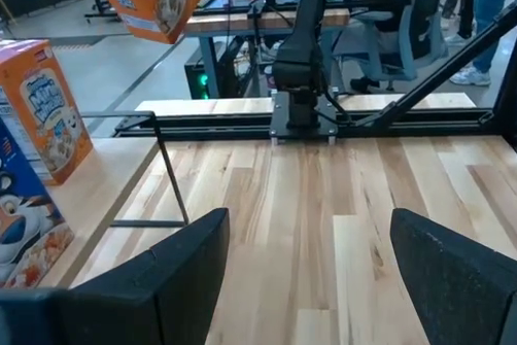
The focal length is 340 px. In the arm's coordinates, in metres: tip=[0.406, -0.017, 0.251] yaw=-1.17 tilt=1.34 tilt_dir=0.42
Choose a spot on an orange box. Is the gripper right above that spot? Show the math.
Orange box: pixel (6, 70)
Spot straight below the gripper: below the picture
Error right in the picture ≈ -0.234 m
Error up in the picture ≈ 0.183 m
Picture right, in the arm's axes = (cos(yaw), sin(yaw)) = (cos(-1.17), sin(-1.17)) = (0.390, -0.921)
Picture up, in the arm's axes = (-sin(yaw), cos(yaw)) = (0.921, 0.390)
Move = error right · picture right + error up · picture up = -0.234 · (0.390, -0.921) + 0.183 · (0.921, 0.390) = (0.077, 0.287) m
Target = tip + move = (0.406, -0.017) + (0.077, 0.287) = (0.483, 0.270) m
Distance to move = √(0.077² + 0.287²) = 0.297 m
Lined up (within 0.02 m)? 0.297 ≥ 0.02, so no
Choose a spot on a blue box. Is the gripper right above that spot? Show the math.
Blue box: pixel (12, 235)
Spot straight below the gripper: below the picture
Error right in the picture ≈ -0.192 m
Error up in the picture ≈ 0.073 m
Picture right, in the arm's axes = (cos(yaw), sin(yaw)) = (cos(-1.17), sin(-1.17)) = (0.390, -0.921)
Picture up, in the arm's axes = (-sin(yaw), cos(yaw)) = (0.921, 0.390)
Move = error right · picture right + error up · picture up = -0.192 · (0.390, -0.921) + 0.073 · (0.921, 0.390) = (-0.008, 0.205) m
Target = tip + move = (0.406, -0.017) + (-0.008, 0.205) = (0.398, 0.188) m
Distance to move = √((-0.008)² + 0.205²) = 0.205 m
Lined up (within 0.02 m)? 0.205 ≥ 0.02, so no
